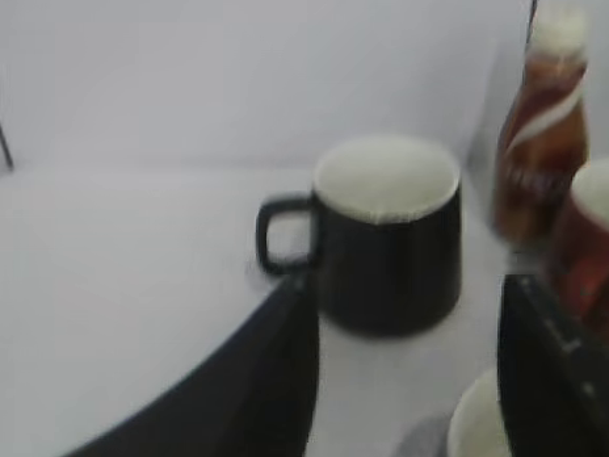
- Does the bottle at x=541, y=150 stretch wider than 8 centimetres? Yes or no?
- no
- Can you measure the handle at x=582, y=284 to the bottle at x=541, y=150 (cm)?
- 11 centimetres
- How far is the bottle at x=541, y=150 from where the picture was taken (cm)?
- 40 centimetres
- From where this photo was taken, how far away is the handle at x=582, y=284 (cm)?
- 32 centimetres
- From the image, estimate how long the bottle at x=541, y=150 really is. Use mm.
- 157 millimetres
